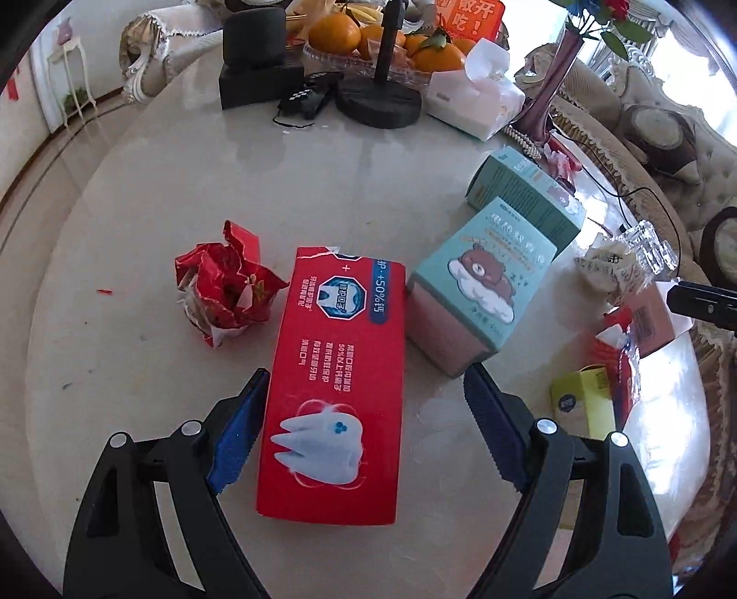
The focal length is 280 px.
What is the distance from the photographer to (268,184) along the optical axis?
0.183m

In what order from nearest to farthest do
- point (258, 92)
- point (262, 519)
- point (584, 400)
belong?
point (262, 519), point (584, 400), point (258, 92)

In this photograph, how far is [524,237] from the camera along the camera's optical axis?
0.414 feet

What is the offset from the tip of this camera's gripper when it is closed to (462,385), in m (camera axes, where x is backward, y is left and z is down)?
(-0.004, -0.048, 0.009)

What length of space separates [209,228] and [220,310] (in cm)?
8.2

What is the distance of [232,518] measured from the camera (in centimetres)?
8.6

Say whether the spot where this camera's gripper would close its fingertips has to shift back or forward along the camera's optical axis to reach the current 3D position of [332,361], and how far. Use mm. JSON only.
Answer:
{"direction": "back", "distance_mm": 34}

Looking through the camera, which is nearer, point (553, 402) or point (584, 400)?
point (584, 400)

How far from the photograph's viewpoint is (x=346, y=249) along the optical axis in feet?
0.538

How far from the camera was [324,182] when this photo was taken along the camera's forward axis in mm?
190

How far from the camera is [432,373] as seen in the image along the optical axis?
5.34 inches

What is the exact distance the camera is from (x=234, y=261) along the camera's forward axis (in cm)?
11.5

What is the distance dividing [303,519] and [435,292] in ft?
0.307

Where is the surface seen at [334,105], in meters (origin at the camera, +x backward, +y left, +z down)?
(-0.258, 0.038, -0.214)

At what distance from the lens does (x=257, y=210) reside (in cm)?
16.9

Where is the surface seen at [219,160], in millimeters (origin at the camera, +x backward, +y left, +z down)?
(-190, 123, -115)

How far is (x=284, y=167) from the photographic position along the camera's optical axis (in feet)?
0.635

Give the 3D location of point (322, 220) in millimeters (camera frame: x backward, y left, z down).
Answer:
(-172, 29, -50)

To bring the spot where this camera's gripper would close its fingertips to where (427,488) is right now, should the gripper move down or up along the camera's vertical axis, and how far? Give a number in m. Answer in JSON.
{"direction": "down", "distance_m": 0.053}

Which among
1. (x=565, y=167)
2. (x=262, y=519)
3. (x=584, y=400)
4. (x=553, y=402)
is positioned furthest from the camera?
(x=565, y=167)

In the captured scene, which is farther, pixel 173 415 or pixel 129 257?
pixel 129 257

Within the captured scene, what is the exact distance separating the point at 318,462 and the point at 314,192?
0.544ft

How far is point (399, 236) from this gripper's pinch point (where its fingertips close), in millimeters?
89

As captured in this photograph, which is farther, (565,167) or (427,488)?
(565,167)

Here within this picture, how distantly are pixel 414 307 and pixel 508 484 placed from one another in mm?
108

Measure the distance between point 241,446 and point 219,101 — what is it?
362 mm

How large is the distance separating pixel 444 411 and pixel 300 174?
18.3 centimetres
